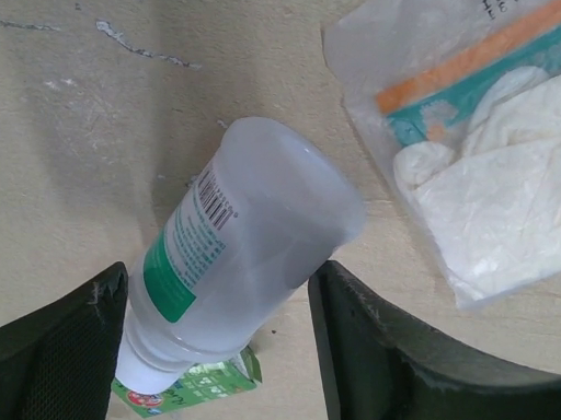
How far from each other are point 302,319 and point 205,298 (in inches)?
3.17

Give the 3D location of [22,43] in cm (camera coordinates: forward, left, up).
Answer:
(12.6, 7.2, 4.7)

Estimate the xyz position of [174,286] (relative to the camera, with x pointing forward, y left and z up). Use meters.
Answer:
(0.133, 0.030, -0.022)

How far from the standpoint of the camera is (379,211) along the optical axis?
17.1 centimetres

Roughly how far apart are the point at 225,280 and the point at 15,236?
0.089 meters

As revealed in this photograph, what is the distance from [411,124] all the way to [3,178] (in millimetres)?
134

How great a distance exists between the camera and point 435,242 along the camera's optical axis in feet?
0.561

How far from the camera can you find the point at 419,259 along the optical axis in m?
0.186

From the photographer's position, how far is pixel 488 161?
5.99 inches

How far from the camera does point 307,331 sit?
20.7cm

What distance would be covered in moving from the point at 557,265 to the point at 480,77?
76 mm

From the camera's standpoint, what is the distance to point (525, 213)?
0.160 metres

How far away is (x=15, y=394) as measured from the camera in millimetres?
75

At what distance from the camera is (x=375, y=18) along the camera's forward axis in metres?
0.129

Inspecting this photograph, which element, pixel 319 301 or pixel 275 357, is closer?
pixel 319 301

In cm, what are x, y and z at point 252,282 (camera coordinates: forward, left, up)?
(13.0, 0.8, -2.0)

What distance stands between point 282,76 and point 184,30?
0.101ft

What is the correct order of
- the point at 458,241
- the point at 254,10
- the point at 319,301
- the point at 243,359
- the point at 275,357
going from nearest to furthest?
1. the point at 254,10
2. the point at 319,301
3. the point at 458,241
4. the point at 243,359
5. the point at 275,357

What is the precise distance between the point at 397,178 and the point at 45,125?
0.114 m

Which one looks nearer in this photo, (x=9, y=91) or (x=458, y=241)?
(x=9, y=91)

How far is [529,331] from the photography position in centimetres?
21.8

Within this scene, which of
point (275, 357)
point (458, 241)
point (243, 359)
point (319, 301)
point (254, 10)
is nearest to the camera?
point (254, 10)
